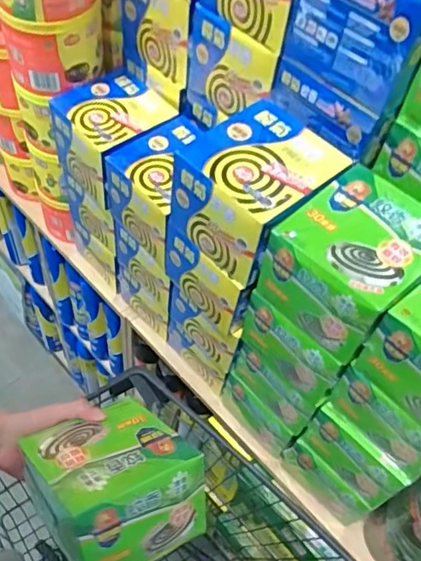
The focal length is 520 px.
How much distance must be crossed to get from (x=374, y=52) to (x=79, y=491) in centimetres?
48.2

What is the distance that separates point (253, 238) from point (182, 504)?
279mm

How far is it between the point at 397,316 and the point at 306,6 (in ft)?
1.04

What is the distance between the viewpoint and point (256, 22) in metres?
0.66

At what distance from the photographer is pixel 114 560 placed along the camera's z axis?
0.42m

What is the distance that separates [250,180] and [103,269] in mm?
477

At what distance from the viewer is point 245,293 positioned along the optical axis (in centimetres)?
65.6

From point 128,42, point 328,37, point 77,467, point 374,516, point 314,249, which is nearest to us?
point 77,467

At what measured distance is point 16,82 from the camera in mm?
828

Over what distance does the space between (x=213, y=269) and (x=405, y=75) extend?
0.26 metres

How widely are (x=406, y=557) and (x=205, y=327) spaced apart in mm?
419

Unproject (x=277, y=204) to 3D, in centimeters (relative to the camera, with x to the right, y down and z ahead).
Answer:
(6.2, -6.6, 56.8)

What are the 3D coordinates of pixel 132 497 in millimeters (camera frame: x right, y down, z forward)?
(-65, 183, 410)

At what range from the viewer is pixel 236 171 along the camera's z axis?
589 mm

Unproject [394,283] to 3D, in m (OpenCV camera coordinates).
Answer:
(0.165, 0.011, 0.524)

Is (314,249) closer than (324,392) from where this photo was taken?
Yes

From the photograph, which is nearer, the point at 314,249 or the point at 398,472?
the point at 314,249

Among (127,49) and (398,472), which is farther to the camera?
(127,49)

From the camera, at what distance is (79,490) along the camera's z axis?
16.00 inches

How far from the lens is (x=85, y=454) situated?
45.4cm

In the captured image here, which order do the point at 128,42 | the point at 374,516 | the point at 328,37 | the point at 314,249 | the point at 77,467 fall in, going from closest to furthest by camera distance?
the point at 77,467
the point at 314,249
the point at 328,37
the point at 374,516
the point at 128,42

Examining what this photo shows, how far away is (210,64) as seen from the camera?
0.75 meters

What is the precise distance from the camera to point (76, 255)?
1.04 meters
